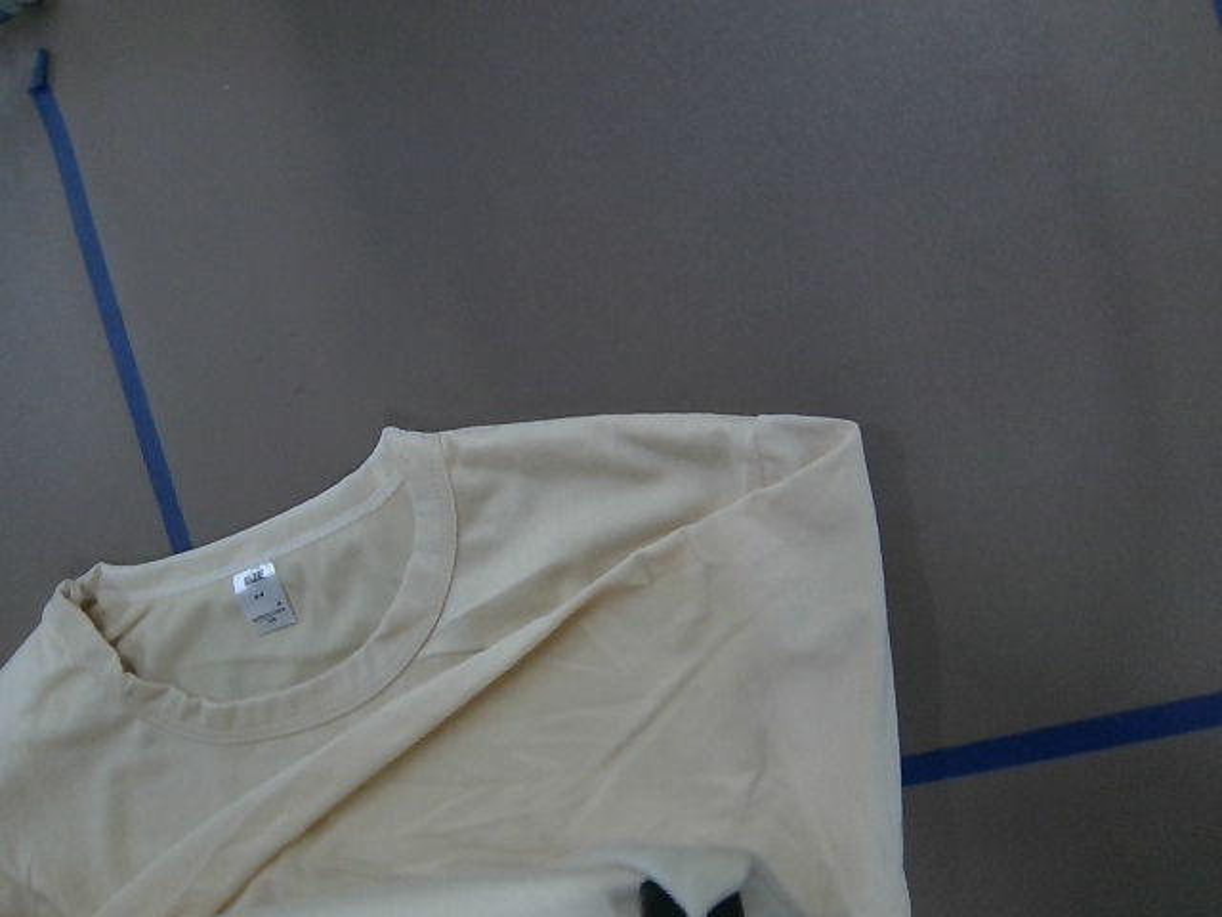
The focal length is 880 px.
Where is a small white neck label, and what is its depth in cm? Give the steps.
Position in the image: (256, 587)
Endpoints: (250, 570), (277, 629)
Size in pixels = √((277 - 250)² + (629 - 570)²) = 65 px
Physical size ≈ 2.5 cm
Depth = focal length × physical size / size in pixels = 880 × 2.5 / 65 = 33.8 cm
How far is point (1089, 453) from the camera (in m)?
0.26
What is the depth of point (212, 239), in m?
0.34
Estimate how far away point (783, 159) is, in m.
0.28
